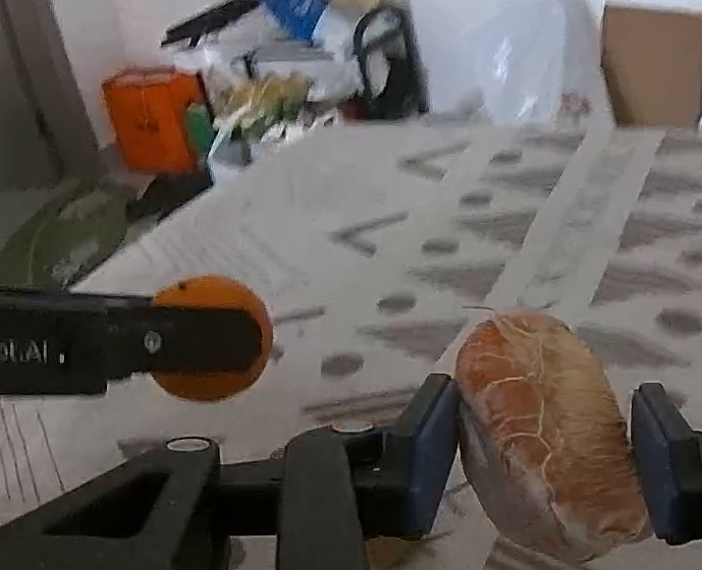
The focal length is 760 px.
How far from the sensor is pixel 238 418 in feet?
1.013

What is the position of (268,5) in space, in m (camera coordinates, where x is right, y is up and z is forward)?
(-0.234, 0.695, 1.844)

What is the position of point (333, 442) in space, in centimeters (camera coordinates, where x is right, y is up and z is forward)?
(-0.3, -2.0, 9.8)

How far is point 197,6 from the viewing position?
2301 mm

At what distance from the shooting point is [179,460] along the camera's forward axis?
94 mm

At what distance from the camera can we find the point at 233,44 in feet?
6.447

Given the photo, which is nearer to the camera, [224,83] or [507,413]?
[507,413]

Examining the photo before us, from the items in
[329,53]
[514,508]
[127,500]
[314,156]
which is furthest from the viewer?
[329,53]

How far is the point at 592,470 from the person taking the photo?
0.385 feet

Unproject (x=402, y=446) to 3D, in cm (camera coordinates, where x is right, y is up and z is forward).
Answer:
(0.7, -2.3, 10.6)

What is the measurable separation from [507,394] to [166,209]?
7.496 feet

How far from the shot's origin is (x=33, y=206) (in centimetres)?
274.7

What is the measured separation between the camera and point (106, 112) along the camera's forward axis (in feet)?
8.907

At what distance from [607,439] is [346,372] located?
0.196 metres

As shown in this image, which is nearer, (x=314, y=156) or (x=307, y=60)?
(x=314, y=156)

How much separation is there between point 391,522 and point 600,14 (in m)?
1.660

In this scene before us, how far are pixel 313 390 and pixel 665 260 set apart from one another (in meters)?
0.163

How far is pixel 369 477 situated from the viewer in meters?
0.098

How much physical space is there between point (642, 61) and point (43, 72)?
6.925ft

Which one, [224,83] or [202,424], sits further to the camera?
[224,83]

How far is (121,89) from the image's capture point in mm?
2529

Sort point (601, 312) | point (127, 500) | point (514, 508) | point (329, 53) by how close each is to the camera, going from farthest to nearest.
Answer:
point (329, 53), point (601, 312), point (514, 508), point (127, 500)
